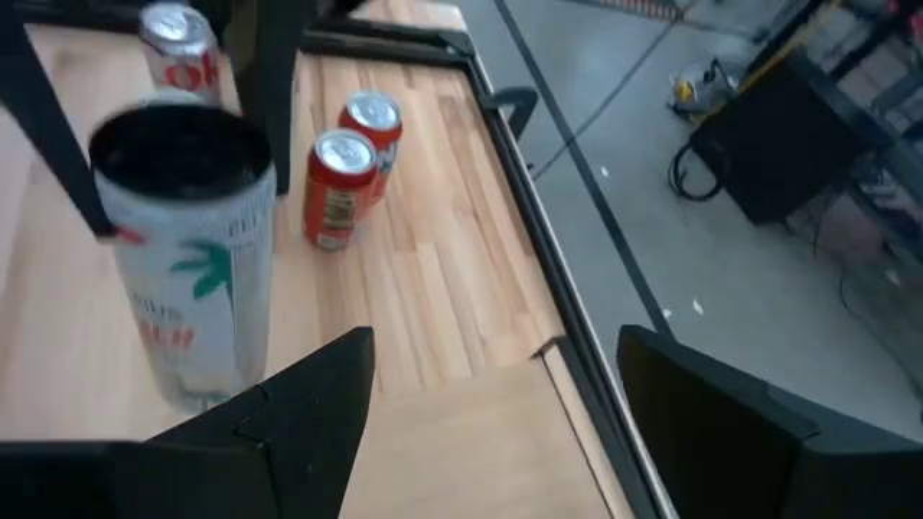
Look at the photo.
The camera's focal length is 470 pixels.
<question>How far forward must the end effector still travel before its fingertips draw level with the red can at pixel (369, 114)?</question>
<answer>approx. 15.2 in</answer>
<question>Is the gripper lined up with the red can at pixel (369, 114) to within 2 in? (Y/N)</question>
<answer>N</answer>
